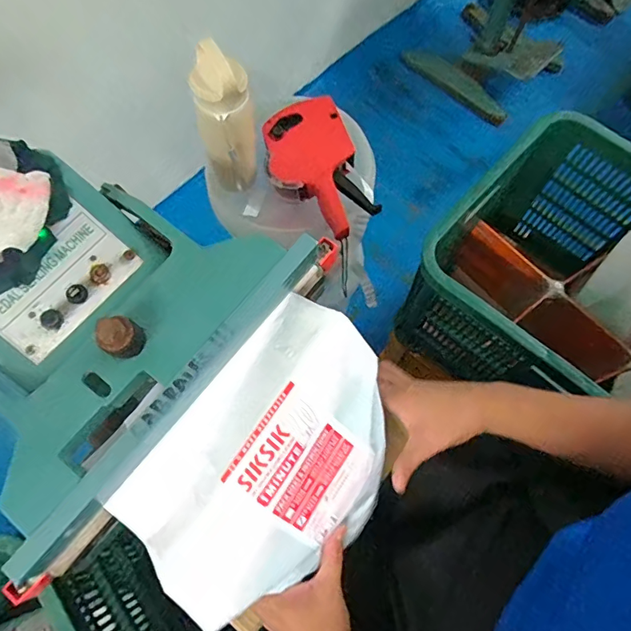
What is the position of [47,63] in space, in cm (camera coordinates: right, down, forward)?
(-63.2, -59.6, 107.8)

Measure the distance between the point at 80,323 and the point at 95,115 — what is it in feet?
3.18

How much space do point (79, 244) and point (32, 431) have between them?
0.558 ft

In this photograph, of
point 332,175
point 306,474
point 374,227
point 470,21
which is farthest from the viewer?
point 470,21

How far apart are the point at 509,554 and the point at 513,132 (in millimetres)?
1296

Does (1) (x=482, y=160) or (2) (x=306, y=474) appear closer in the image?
(2) (x=306, y=474)

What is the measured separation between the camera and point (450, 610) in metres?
0.41

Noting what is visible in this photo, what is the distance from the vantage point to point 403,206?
4.247 ft

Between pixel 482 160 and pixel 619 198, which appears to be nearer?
pixel 619 198

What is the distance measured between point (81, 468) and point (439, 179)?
1.21 meters

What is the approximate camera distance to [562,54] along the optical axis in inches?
57.84

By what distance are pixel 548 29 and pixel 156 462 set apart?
5.568 feet

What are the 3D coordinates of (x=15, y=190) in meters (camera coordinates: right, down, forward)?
(-0.267, -0.112, 0.406)

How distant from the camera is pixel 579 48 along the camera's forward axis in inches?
58.17

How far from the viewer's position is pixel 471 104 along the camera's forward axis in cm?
139.9

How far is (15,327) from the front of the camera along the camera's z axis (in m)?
0.40

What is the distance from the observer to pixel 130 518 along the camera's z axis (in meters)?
0.39

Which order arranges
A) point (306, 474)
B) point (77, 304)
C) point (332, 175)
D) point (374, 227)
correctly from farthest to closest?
1. point (374, 227)
2. point (332, 175)
3. point (77, 304)
4. point (306, 474)

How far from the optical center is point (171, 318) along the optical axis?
392 millimetres

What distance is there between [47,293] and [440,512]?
0.43 metres

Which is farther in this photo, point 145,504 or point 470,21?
point 470,21

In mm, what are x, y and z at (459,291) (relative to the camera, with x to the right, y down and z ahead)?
(183, -31, 580)

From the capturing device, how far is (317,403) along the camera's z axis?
37.5 cm
